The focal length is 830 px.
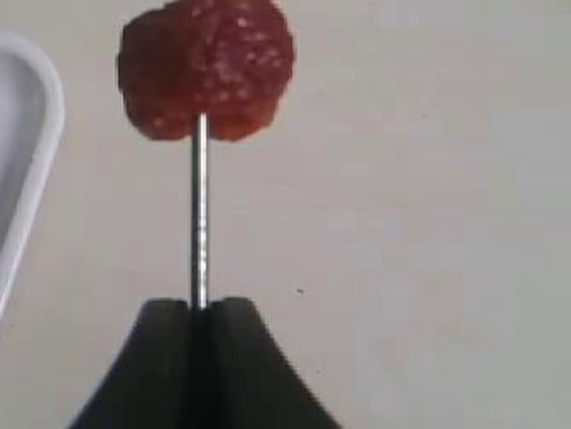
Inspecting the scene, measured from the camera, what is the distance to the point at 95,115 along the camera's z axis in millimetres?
279

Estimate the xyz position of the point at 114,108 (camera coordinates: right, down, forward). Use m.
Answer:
(-0.059, -0.036, 0.279)

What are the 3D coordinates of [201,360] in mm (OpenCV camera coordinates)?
(-11, 18, 108)

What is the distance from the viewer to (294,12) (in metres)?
0.284

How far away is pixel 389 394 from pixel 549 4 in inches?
5.33

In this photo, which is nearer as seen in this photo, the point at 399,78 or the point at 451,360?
the point at 451,360

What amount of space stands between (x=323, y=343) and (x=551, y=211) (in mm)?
79

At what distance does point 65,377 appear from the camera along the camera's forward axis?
0.258m

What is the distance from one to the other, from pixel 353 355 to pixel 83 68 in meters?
0.132

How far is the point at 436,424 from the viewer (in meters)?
0.250

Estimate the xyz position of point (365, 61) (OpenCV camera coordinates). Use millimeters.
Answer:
(27, -51, 278)

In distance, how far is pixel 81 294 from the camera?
26.4cm

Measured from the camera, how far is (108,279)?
0.265m

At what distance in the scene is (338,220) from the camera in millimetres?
266

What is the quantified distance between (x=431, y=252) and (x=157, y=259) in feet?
0.277

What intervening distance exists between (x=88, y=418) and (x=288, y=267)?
179 millimetres

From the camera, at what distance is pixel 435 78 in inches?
10.84

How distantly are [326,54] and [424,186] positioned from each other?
0.055 meters

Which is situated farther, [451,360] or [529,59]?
[529,59]

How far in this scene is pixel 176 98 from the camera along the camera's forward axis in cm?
10.4
